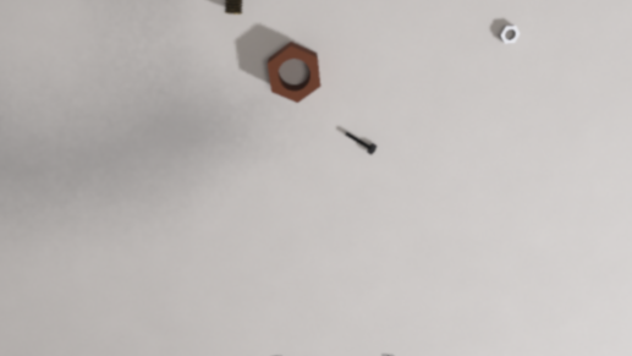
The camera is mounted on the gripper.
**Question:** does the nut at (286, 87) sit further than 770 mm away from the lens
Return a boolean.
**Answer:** false

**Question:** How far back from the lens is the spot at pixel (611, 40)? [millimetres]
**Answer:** approx. 435 mm

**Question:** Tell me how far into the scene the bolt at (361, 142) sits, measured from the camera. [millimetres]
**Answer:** approx. 456 mm

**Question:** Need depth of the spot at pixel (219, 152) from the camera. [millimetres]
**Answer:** approx. 461 mm

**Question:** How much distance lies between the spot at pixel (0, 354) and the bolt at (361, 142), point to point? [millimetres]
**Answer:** approx. 412 mm

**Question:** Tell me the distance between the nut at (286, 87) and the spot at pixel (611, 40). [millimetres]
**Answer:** approx. 261 mm

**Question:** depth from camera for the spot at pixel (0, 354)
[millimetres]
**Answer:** approx. 540 mm

